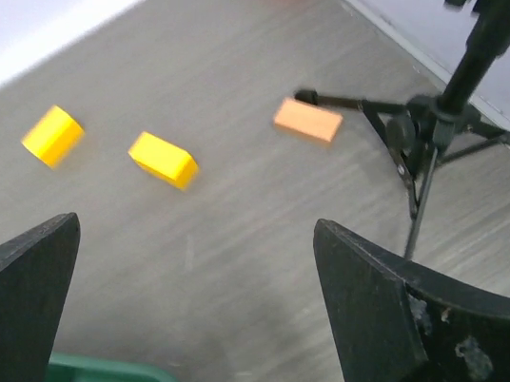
(1) Would you say the orange brick seen at [304, 120] or the microphone tripod seen at [421, 127] is farther from the camera?
Solution: The orange brick.
(2) the orange brick seen at [304, 120], width
Solution: Approx. 2.7 centimeters.
(3) Tell me the actual length of the orange brick seen at [304, 120].
Solution: Approx. 5.0 centimeters.
